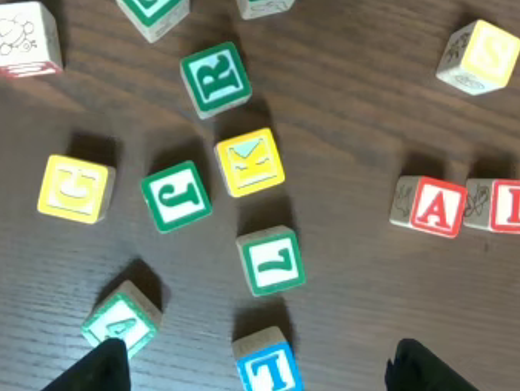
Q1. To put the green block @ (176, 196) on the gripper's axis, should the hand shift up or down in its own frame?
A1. down

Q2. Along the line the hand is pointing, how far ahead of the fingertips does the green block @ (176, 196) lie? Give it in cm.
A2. 16.0

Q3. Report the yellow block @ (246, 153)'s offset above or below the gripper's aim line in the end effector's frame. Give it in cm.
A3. down: 2.5

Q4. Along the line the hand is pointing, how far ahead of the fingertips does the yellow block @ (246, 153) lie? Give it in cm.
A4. 17.4

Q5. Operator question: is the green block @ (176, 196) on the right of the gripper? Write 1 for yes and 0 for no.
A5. 0

